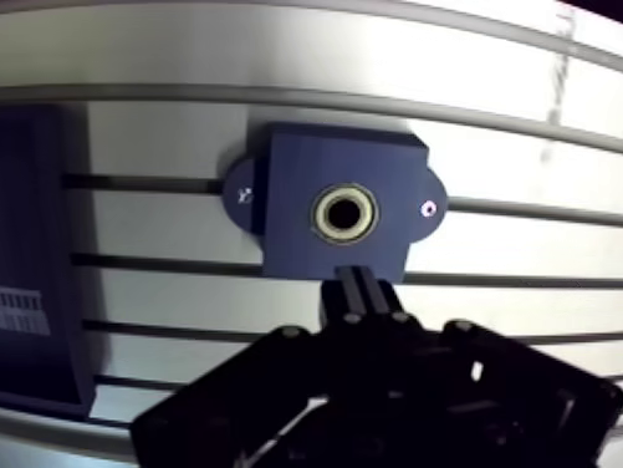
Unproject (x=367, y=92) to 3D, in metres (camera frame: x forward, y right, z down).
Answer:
(0.228, 0.028, -0.069)

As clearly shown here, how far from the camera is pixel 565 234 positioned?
277 mm

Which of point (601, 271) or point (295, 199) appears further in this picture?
point (601, 271)

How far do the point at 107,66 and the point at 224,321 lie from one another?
163 mm

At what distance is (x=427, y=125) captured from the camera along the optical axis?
0.783 feet

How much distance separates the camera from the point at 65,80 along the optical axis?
20.9cm

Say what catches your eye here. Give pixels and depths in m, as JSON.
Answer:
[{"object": "bearing", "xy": [346, 214], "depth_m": 0.233}, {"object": "dark blue housing", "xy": [292, 174], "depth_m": 0.220}]

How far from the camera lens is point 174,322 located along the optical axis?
11.16 inches

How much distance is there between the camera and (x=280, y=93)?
231 mm

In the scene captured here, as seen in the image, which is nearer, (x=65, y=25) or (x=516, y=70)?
(x=65, y=25)

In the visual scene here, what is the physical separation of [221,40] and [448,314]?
0.212 metres

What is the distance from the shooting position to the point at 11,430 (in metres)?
0.321

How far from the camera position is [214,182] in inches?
9.87

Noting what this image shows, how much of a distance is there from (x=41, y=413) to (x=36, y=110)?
0.249 m

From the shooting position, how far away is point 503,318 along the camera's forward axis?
11.94 inches

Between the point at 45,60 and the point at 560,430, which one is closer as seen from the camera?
the point at 560,430

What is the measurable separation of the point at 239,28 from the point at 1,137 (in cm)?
14.0

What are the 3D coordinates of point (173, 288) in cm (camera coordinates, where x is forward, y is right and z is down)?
(27.2, -8.1, 3.2)
